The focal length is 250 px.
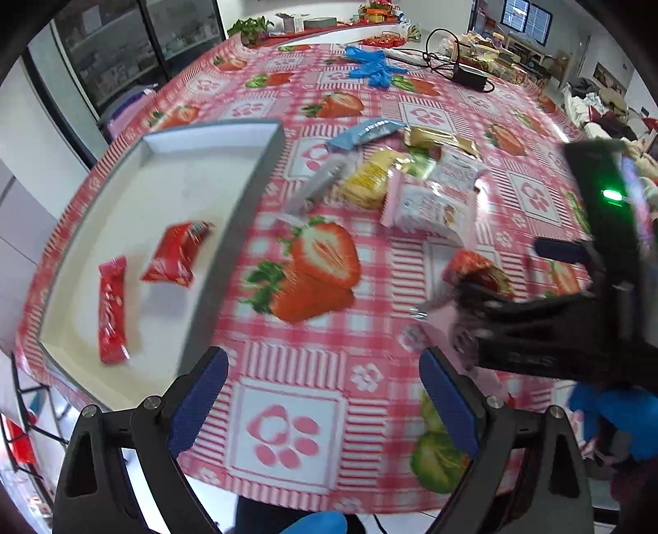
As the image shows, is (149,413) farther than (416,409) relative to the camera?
No

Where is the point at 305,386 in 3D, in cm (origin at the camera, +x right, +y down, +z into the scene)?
(-1.1, 6.6, 14.9)

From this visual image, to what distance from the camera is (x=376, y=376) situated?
0.15m

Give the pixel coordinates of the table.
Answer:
(288, 431)

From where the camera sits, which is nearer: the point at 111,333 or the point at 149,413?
the point at 149,413

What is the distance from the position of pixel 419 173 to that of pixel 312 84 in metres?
0.25

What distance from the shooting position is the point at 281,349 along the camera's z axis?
159mm

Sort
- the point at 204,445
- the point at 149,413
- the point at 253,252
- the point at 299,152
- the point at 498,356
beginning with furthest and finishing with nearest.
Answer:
the point at 299,152
the point at 253,252
the point at 204,445
the point at 498,356
the point at 149,413

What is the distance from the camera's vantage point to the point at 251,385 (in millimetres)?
149

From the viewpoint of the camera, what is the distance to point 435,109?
0.27 meters

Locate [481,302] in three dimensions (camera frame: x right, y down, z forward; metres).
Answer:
(0.094, 0.013, 0.129)

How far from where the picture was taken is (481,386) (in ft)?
0.42

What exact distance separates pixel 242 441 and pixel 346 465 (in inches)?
2.68

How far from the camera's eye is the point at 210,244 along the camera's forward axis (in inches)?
7.46

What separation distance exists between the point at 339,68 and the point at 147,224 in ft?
1.36

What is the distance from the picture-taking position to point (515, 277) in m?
0.17

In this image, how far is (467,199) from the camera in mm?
178

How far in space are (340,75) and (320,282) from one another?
37.8cm
